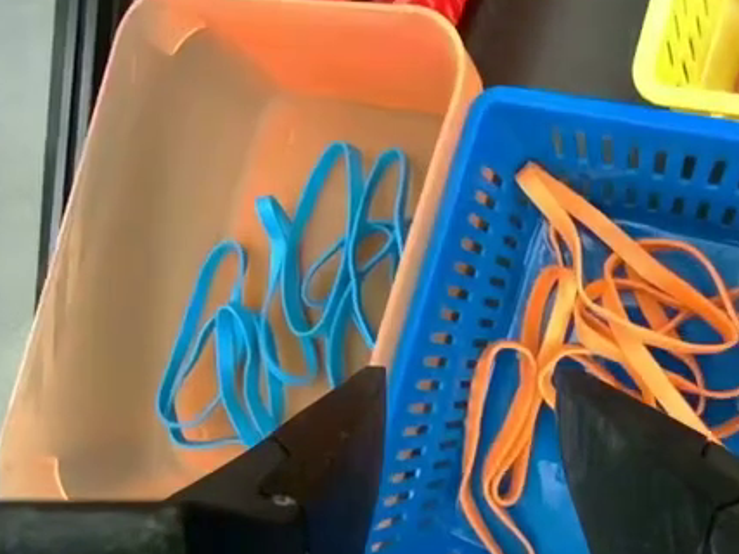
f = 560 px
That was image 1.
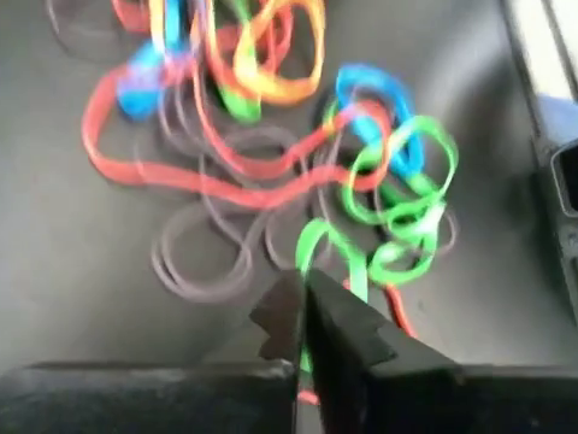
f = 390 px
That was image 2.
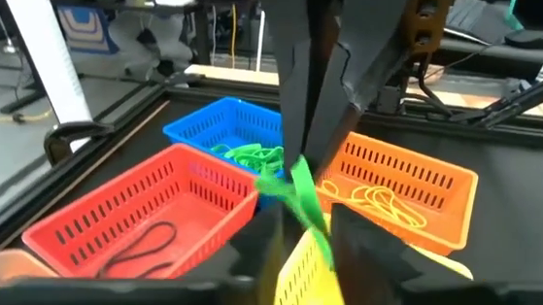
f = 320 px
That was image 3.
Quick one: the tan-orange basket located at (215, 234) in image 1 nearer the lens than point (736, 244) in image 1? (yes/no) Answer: no
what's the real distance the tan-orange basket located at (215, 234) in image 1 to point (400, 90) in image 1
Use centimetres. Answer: 10.4 centimetres
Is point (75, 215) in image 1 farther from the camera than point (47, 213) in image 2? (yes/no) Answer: yes
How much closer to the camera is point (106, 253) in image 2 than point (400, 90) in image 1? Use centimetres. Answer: 6.1 centimetres
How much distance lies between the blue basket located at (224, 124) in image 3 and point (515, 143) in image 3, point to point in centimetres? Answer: 42.0 centimetres
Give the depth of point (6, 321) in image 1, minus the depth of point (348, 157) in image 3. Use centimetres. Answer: 128.1 centimetres
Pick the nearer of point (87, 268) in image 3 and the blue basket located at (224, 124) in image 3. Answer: point (87, 268) in image 3
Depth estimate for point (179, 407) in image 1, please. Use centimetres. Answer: 24.6 centimetres
